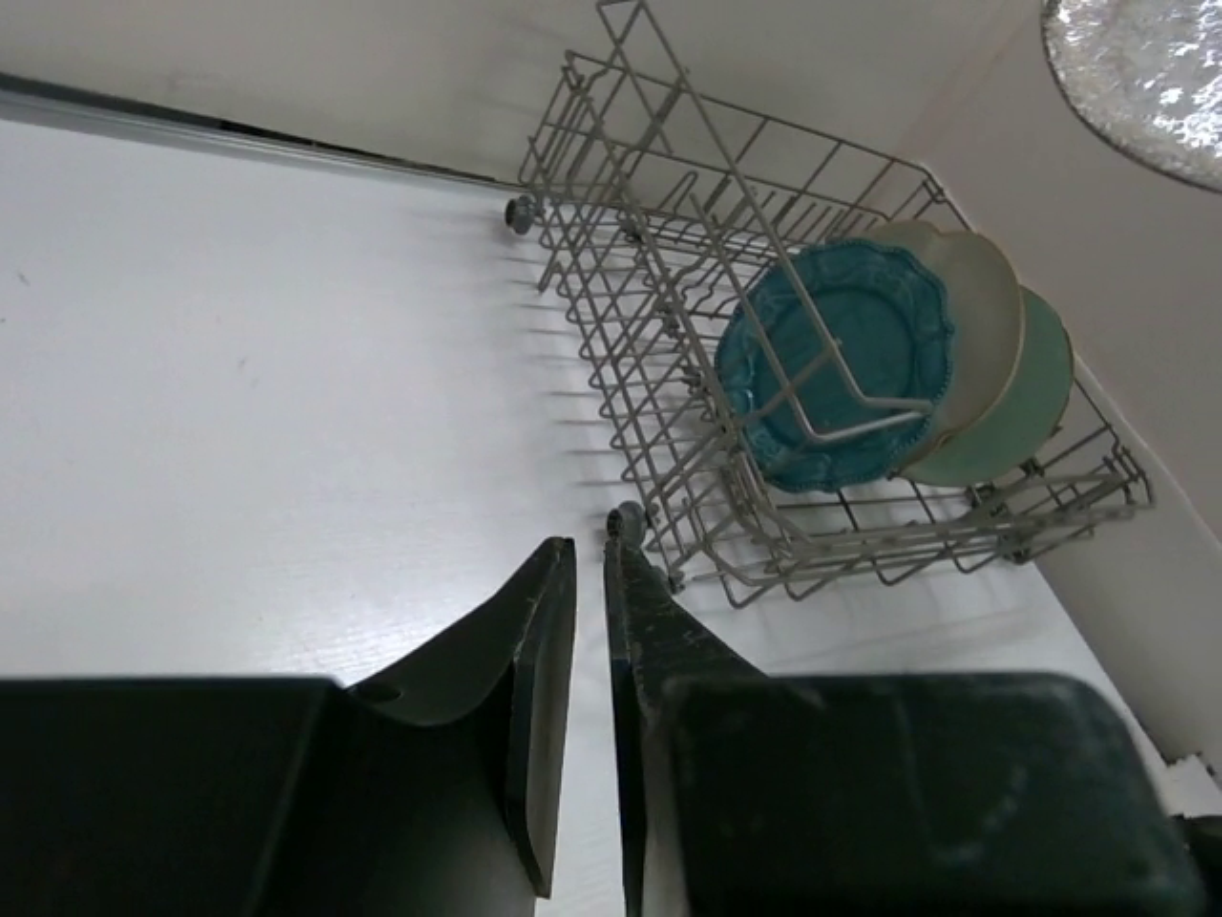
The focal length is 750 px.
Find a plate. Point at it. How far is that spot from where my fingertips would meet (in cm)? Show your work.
Where the fingertips would meet: at (587, 551), depth ≈ 14.9 cm
Plate: at (1020, 425), depth ≈ 61.1 cm
Forward = object depth - fingertip depth = 61.1 - 14.9 = 46.2 cm
Right of the fingertips ≈ 33.8 cm
Down from the fingertips ≈ -5.3 cm
Distance = √(forward² + right² + down²) = √(46.2² + 33.8² + (-5.3)²) = 57.5 cm
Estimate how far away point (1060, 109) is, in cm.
79.9
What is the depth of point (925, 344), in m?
0.53
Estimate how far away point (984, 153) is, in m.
0.87
